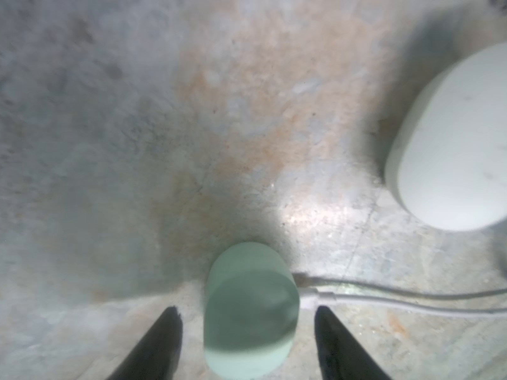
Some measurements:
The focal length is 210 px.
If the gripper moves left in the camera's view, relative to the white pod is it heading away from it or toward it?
Away from it.

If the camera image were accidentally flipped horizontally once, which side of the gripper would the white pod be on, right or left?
Left.

